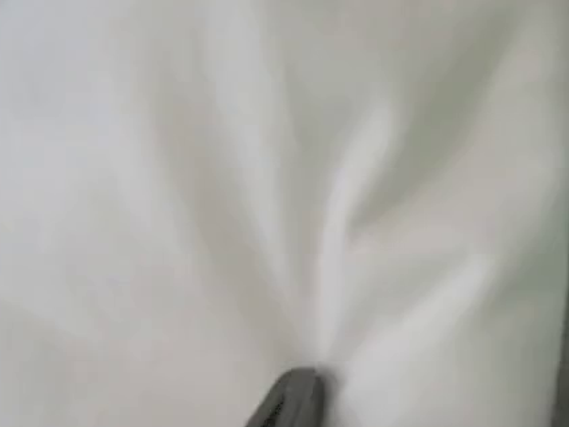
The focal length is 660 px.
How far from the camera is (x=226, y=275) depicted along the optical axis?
122mm

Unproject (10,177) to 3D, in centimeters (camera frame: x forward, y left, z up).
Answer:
(16.7, 5.9, 0.7)

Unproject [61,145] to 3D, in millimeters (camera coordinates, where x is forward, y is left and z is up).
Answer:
(160, 46, 14)

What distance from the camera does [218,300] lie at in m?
0.123

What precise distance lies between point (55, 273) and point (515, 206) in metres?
0.102

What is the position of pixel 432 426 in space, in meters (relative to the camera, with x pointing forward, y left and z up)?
(0.092, -0.021, -0.031)

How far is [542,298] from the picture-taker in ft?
0.311

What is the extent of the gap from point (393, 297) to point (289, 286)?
0.87 inches

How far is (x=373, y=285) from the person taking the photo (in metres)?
0.106

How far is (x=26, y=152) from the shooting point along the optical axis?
0.542 ft

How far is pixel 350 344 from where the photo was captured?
0.108 meters

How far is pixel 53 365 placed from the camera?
0.152 meters

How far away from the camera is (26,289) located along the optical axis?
158 millimetres

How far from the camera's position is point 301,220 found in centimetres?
11.4
